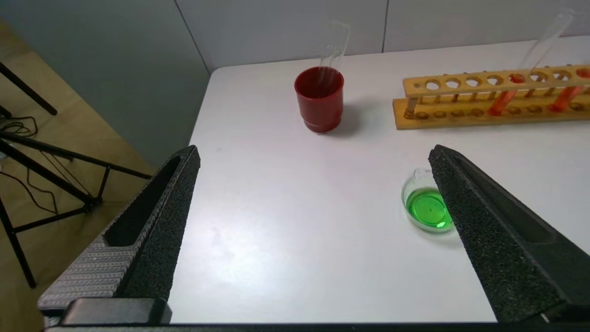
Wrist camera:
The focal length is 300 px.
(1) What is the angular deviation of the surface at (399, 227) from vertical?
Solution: 90 deg.
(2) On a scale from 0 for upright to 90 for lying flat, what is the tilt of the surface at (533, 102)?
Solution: 84 deg.
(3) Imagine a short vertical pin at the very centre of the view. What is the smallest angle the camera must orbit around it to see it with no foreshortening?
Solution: 55 deg.
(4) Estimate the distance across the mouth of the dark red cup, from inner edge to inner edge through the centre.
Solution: 3 inches.
